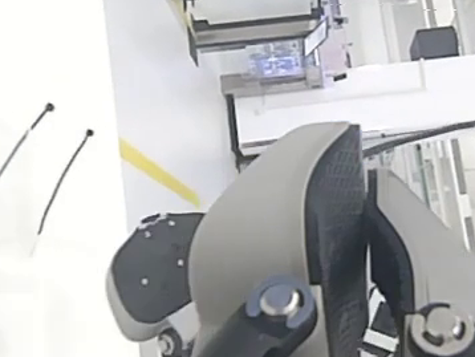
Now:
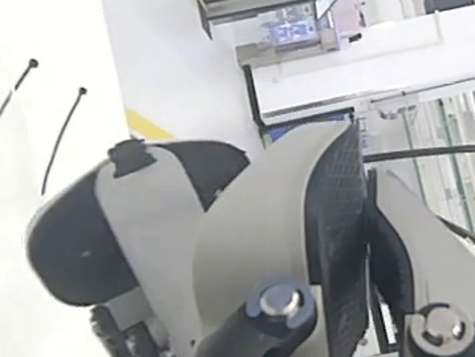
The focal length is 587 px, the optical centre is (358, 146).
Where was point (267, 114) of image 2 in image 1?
[246, 145]
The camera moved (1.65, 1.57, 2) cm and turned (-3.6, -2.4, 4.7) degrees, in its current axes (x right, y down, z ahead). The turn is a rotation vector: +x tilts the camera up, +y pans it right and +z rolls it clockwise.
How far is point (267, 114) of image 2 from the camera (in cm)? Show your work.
Match in image 1: (246, 145)
Lens distortion: small
Corrected for the turn = (246, 145) rotated by (3.6, 2.4, -4.7) degrees = (270, 116)
Shift in x = 270 - 267 = 3 px, too small to triangulate
Depth: about 360.3 cm
